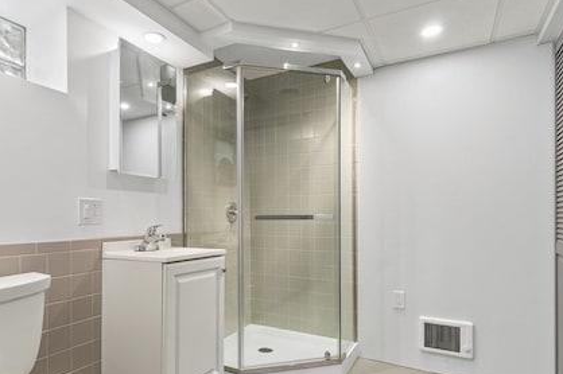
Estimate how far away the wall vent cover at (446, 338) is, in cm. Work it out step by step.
Endpoints: (420, 335), (473, 341)
Actual span ~ 35.6 cm
Span in the image = sqrt((473 - 420)**2 + (341 - 335)**2) = 53 px
Focal length ~ 360 px
Distance from the camera = focal length * actual span / span in the image = 360 * 35.6 / 53 = 241.8 cm
